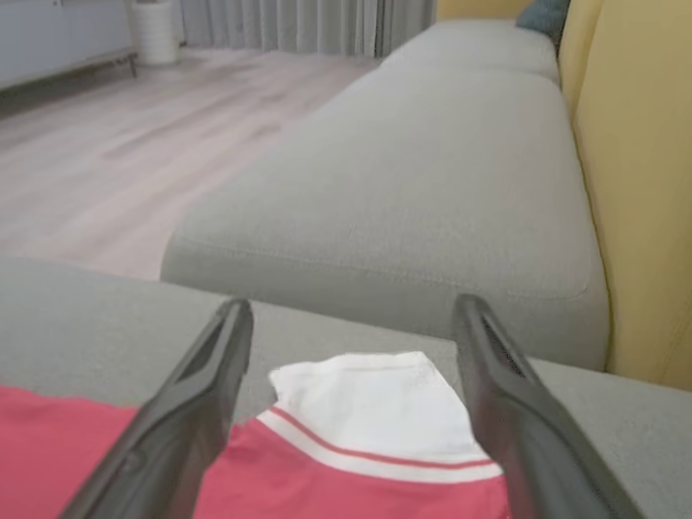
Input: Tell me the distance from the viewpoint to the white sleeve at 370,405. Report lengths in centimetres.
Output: Approximately 33.0 centimetres.
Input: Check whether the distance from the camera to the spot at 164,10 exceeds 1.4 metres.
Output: yes
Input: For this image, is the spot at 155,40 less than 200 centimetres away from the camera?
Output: no
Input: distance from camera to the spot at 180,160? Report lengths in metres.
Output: I'd estimate 1.849 metres.
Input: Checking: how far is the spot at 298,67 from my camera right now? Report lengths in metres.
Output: Estimated at 3.335 metres.
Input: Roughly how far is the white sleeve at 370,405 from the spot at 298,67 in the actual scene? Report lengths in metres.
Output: Somewhere around 3.320 metres.
